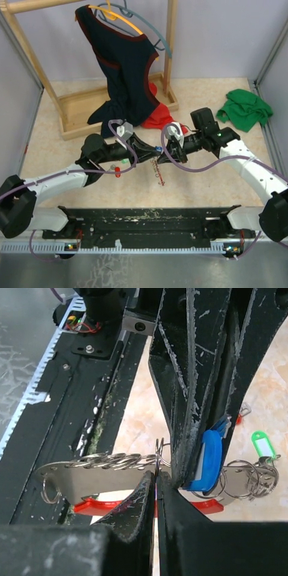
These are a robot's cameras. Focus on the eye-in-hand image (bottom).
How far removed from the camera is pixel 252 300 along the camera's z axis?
9.0 cm

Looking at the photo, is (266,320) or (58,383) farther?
(58,383)

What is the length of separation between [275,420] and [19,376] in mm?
416

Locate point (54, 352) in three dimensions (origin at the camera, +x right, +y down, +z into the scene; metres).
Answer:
(-0.155, -0.139, 0.479)

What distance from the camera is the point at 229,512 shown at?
0.334 meters

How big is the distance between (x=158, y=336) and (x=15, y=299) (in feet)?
1.757

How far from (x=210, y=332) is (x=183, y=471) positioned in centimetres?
5.2

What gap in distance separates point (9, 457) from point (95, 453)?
0.121 m

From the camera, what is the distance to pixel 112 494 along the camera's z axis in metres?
0.360

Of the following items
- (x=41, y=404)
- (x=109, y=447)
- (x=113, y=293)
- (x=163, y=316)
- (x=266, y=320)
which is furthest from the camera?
(x=113, y=293)

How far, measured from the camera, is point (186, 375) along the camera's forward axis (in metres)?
0.113

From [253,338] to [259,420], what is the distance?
324 mm

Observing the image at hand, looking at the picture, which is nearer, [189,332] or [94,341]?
[189,332]

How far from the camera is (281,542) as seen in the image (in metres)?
0.031

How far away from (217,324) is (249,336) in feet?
0.041

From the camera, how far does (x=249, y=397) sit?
407mm

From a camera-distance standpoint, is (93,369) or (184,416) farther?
(93,369)

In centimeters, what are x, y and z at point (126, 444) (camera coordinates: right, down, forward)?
(-2.5, 1.9, 39.3)

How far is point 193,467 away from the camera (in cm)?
10.2

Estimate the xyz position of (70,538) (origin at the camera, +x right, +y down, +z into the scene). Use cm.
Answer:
(-0.9, 1.3, 3.3)

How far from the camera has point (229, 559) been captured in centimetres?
3.0

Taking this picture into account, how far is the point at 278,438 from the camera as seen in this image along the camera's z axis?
37.1cm

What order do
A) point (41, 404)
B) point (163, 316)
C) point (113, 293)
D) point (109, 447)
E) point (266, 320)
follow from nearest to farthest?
point (266, 320), point (163, 316), point (109, 447), point (41, 404), point (113, 293)
